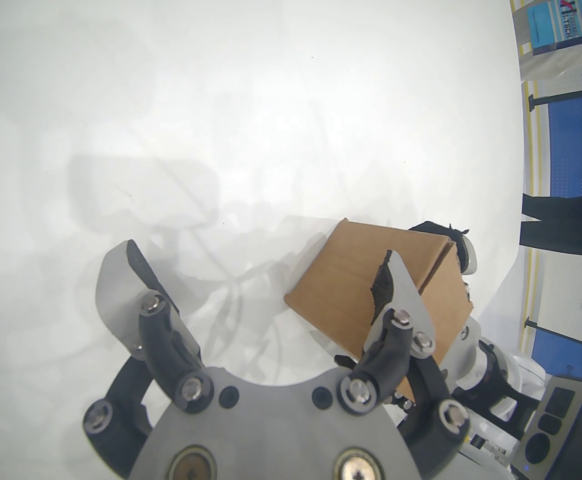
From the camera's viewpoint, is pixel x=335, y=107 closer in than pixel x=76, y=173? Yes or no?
no
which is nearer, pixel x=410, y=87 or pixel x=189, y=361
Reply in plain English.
Going with pixel x=189, y=361.
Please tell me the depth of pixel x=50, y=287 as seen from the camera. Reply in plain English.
Roughly 3.6 inches.
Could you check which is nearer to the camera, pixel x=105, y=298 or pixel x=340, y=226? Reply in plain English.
Going with pixel x=105, y=298.
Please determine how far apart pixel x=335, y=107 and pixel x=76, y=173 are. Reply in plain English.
Straight line: 5.9 inches.
